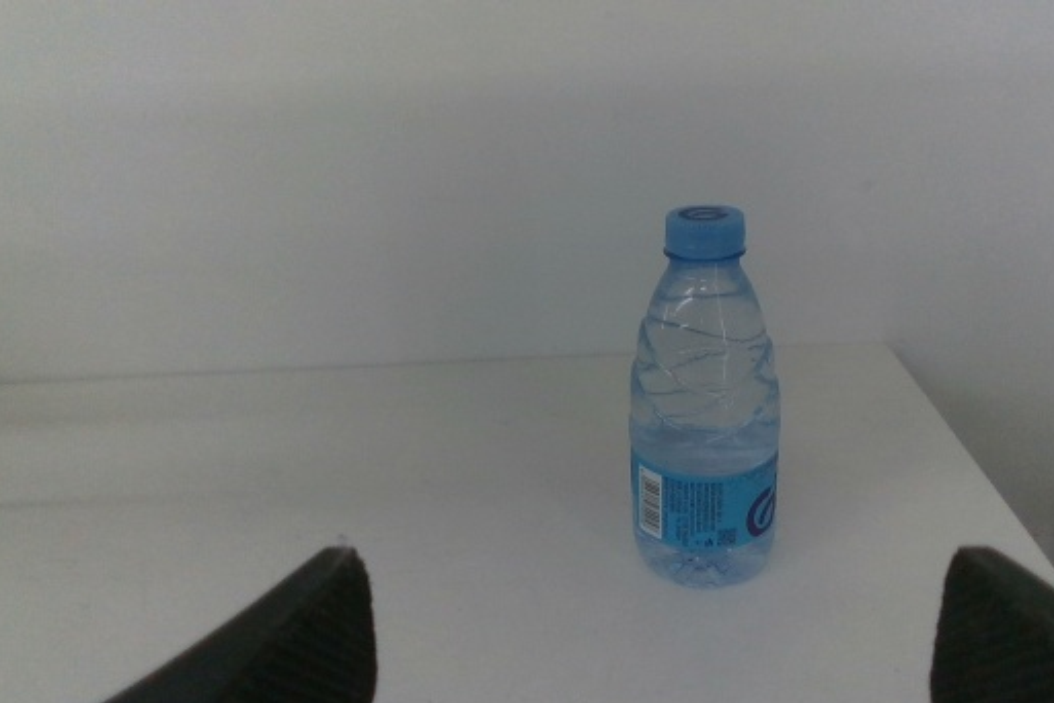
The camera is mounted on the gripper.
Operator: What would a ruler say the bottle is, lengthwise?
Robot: Around 17.0 cm long.
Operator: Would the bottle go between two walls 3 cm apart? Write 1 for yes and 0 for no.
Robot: 0
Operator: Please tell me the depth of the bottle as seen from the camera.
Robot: Maybe 38.7 cm.
